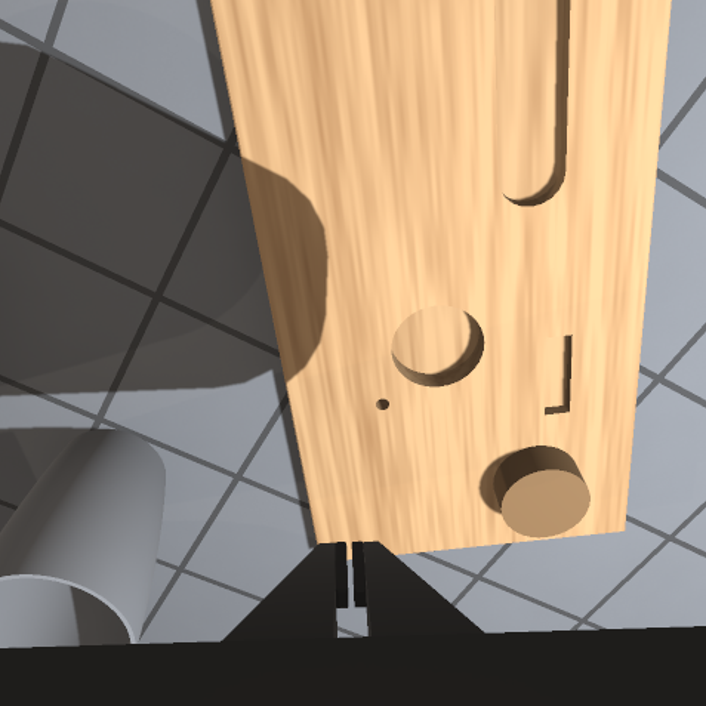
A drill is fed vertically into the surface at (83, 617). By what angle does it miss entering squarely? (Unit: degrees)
87
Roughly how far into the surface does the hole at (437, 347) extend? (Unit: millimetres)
8
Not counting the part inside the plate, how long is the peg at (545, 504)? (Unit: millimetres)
13
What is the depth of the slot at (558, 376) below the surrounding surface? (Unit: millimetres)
4
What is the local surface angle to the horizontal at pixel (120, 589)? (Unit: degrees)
89
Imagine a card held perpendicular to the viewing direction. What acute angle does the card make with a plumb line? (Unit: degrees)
61
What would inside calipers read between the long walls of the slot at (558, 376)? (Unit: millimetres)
8
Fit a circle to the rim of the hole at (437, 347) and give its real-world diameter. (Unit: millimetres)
29
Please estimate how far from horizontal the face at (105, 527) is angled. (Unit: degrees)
87
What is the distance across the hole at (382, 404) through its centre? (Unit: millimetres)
4
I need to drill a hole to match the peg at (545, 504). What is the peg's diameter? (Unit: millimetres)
30
